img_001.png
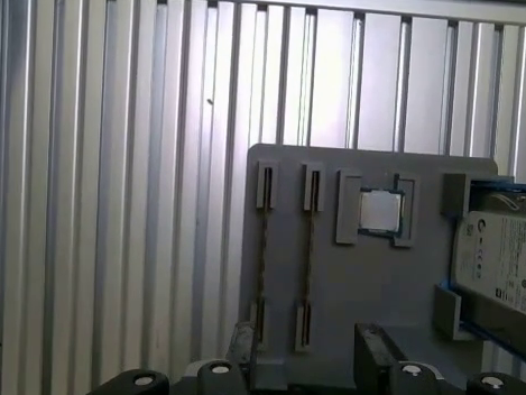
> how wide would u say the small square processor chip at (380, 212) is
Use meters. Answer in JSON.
{"value_m": 0.032}
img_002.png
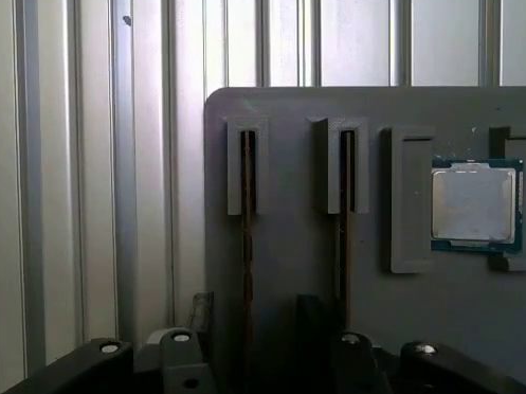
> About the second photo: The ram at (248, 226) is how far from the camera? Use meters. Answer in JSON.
{"value_m": 0.162}
